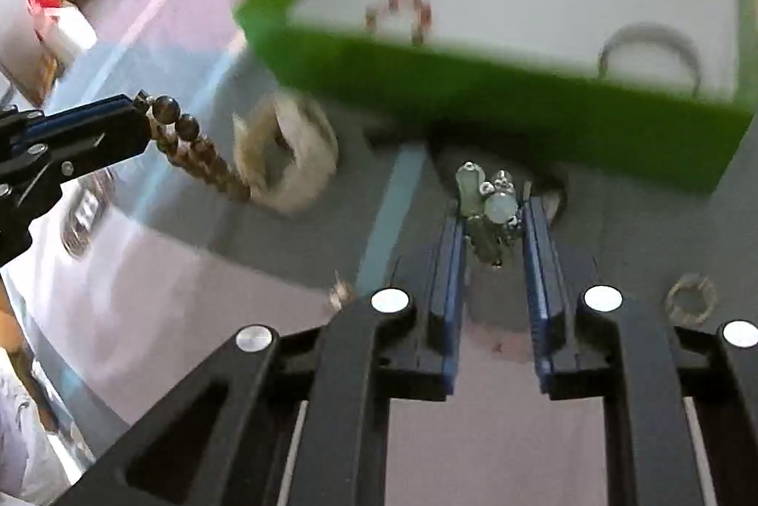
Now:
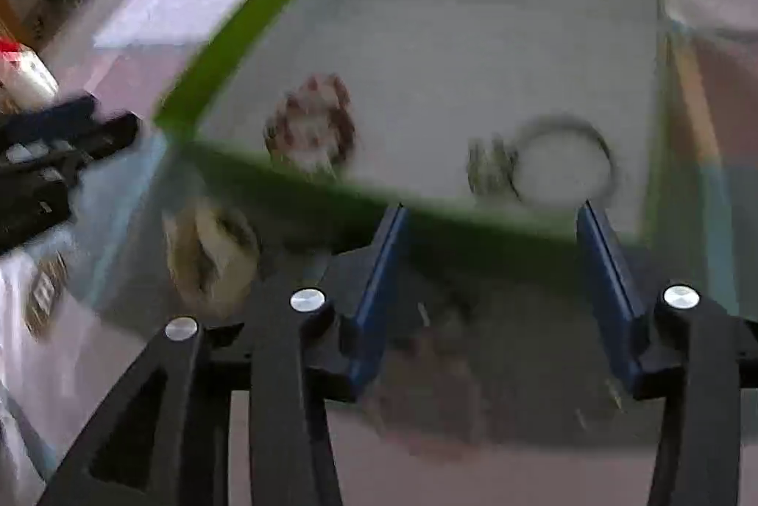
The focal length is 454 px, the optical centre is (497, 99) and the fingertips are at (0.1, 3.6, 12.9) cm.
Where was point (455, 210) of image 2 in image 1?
[565, 68]
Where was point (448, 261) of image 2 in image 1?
[542, 151]
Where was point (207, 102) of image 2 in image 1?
out of view
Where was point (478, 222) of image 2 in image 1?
[592, 81]
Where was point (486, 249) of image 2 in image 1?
[583, 136]
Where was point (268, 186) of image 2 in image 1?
[356, 77]
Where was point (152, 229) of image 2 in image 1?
[219, 132]
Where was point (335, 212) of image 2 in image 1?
[427, 108]
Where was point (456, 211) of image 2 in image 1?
[567, 70]
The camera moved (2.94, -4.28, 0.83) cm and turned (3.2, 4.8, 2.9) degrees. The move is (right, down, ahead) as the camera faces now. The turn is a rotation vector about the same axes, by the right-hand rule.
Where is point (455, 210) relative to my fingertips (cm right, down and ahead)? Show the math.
In image 1: (565, 68)
Lens distortion: small
Without the rotation = (565, 68) rotated by (-3.2, -4.8, -2.9) degrees = (525, 91)
Disparity in y = 91 - 210 = -119 px
Pixels from centre = 91 - 99 = -8 px
Depth = (focal length * move down - pixels from centre * move ahead) / disparity = (454 * (-4.28) - (-8) * 0.83) / (-119) = (-1943.12 - (-6.64)) / (-119) = -1936.48 / (-119) = 16.3 cm
Right of the camera = (x - centre x) * depth / focal length = (455 - 497) * 16.3 / 454 = -1.5 cm
Down from the camera = (y - centre y) * depth / focal length = (210 - 99) * 16.3 / 454 = 4.0 cm
Offset = (right, down, depth) - fingertips = (-1.5, 4.0, 16.3) - (0.1, 3.6, 12.9) = (-1.6, 0.4, 3.4) cm
Is that point where the fingertips would close? no
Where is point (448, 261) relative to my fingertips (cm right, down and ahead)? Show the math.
In image 1: (542, 151)
Lens distortion: too large to triangulate
Estimated depth: about 20.8 cm
Right of the camera: about -2.3 cm
Down from the camera: about 7.8 cm
Offset = (right, down, depth) - fingertips = (-2.3, 7.8, 20.8) - (0.1, 3.6, 12.9) = (-2.4, 4.2, 7.9) cm
Is that point where the fingertips would close? no
